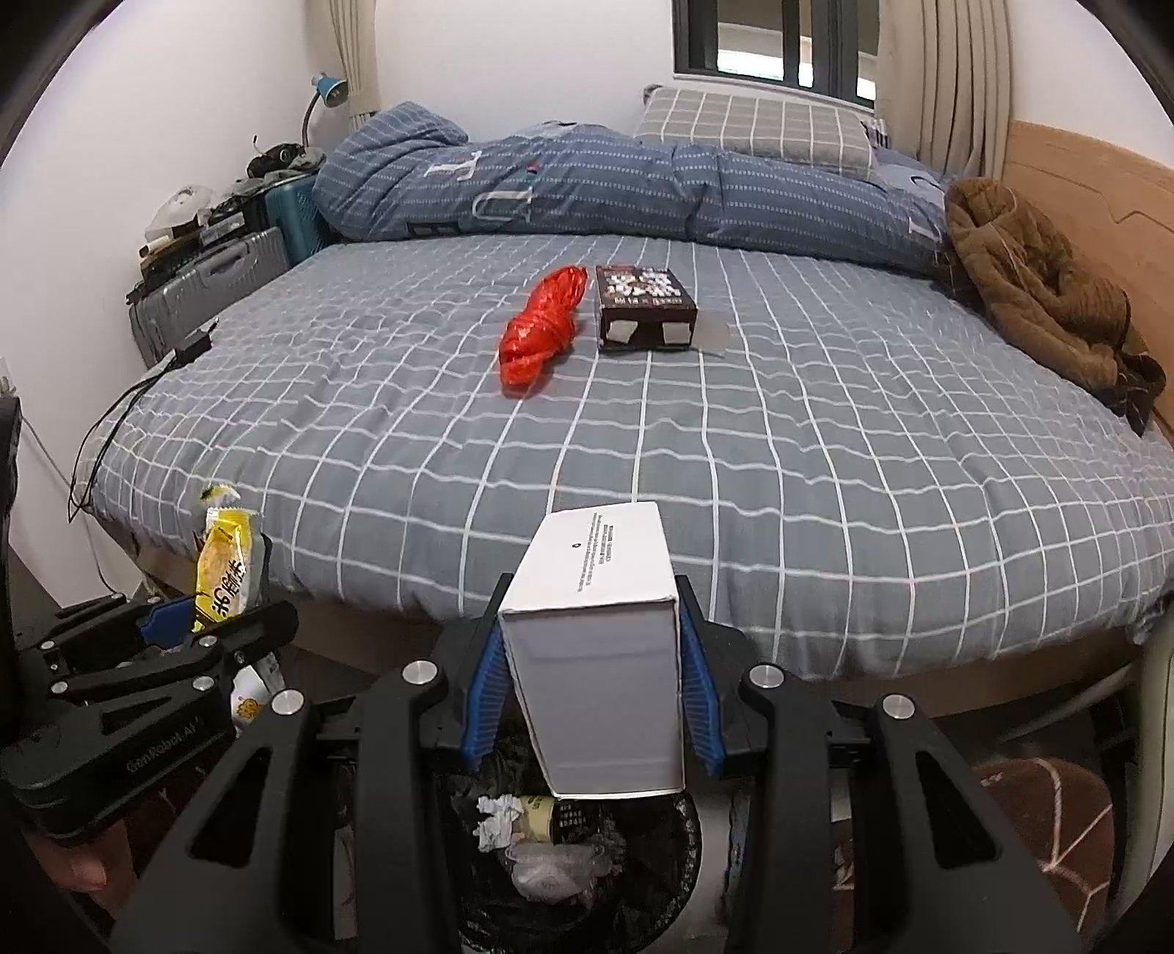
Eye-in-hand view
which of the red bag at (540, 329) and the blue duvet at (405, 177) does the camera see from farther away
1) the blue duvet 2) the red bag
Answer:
1) the blue duvet
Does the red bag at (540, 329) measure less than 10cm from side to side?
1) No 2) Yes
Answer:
2) Yes
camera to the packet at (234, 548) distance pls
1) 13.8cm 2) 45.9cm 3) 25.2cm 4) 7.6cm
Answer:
1) 13.8cm
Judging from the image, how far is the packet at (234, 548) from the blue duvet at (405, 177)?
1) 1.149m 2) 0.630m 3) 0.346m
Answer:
1) 1.149m
